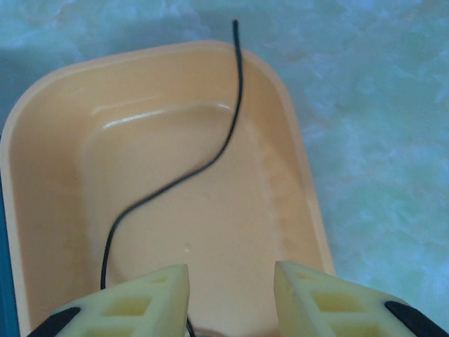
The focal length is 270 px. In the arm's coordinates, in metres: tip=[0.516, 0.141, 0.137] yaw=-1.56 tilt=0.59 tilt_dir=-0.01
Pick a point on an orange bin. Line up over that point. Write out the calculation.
Orange bin: at (63, 140)
Where the gripper would land: (229, 240)
Offset right in the picture ≈ -0.110 m
Offset up in the picture ≈ 0.072 m
Picture right, in the arm's axes = (cos(yaw), sin(yaw)) = (cos(-1.56), sin(-1.56)) = (0.011, -1.000)
Picture up, in the arm's axes = (-sin(yaw), cos(yaw)) = (1.000, 0.011)
Move = offset right · picture right + offset up · picture up = -0.110 · (0.011, -1.000) + 0.072 · (1.000, 0.011) = (0.071, 0.111) m
Goal = tip + move = (0.516, 0.141) + (0.071, 0.111) = (0.587, 0.252) m
Distance to move = √(0.071² + 0.111²) = 0.132 m
Lined up before moving (within 0.02 m)? 0.132 ≥ 0.02, so no
